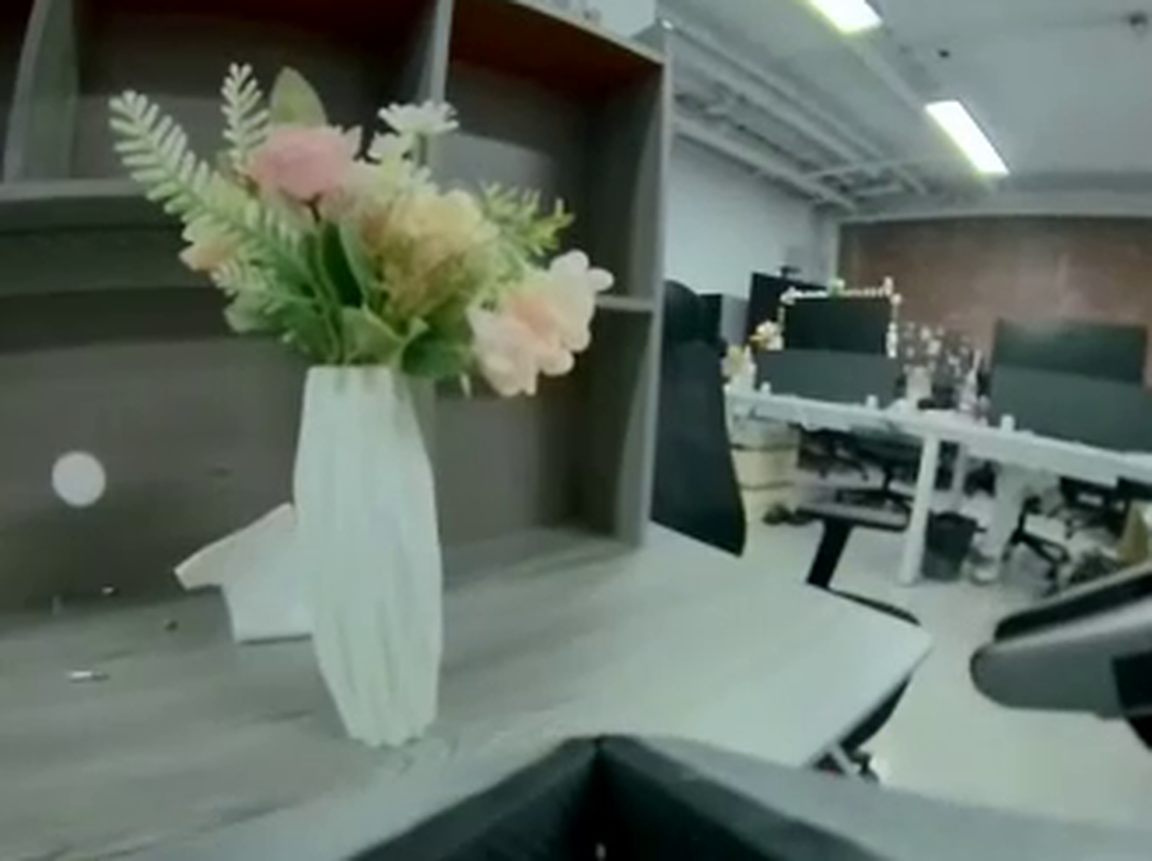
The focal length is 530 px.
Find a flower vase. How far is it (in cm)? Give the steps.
Pixel: (365, 593)
Edges: (299, 558), (442, 558)
Size in pixels = 442 - 299 = 143 px
True size ≈ 7.1 cm
Distance from the camera = focal length × true size / size in pixels = 530 × 7.1 / 143 = 26.3 cm
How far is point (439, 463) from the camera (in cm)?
57.3
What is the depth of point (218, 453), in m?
0.446
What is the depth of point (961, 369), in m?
2.036
